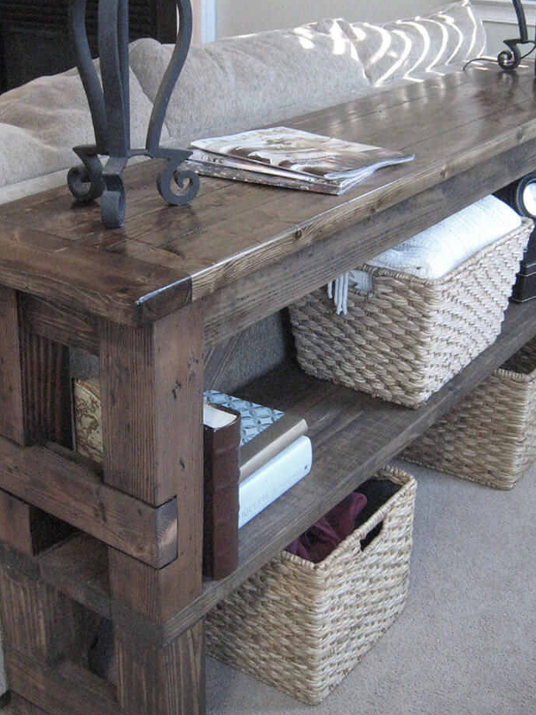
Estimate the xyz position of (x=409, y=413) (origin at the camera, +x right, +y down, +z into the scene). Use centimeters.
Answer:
(24, 9, 171)

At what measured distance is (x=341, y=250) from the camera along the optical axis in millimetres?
1381

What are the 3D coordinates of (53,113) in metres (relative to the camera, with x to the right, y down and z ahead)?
(-0.34, -0.38, 1.53)

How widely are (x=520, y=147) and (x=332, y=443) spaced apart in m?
0.75

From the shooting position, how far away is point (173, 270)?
1.07 metres

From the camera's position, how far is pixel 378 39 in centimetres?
227

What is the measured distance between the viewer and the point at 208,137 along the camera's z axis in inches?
64.8

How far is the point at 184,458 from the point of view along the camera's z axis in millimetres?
1175

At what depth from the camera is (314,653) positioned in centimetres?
155

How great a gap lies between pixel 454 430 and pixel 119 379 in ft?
3.94

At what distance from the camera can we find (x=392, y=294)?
64.8 inches

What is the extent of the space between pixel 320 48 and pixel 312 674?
1249 millimetres

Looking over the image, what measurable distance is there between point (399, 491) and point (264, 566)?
0.33 m

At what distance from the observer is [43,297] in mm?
1128

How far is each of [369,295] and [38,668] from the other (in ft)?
2.53

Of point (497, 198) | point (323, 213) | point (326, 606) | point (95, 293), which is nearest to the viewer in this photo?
point (95, 293)

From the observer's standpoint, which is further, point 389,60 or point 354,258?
point 389,60

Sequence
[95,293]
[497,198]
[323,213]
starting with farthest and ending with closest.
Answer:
[497,198] > [323,213] > [95,293]

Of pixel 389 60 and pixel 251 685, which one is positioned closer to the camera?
pixel 251 685

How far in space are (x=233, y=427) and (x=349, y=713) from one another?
59cm

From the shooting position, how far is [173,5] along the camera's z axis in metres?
3.66

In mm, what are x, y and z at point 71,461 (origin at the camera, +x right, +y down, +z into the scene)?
(-248, 130, 1263)

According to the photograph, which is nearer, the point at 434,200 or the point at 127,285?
the point at 127,285
